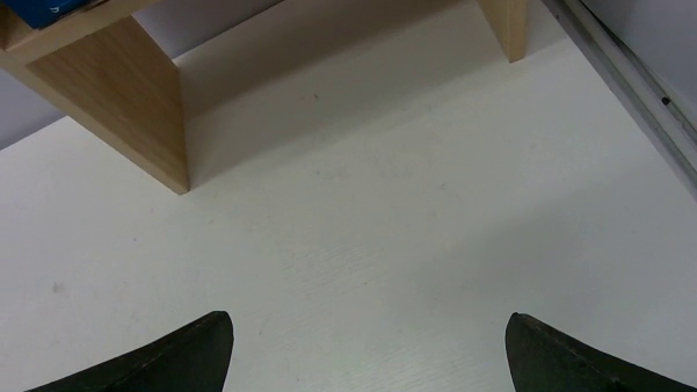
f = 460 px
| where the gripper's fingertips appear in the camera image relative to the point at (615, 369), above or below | above |
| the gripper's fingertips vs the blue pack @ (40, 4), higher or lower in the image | lower |
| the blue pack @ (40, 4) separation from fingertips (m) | 0.320 |
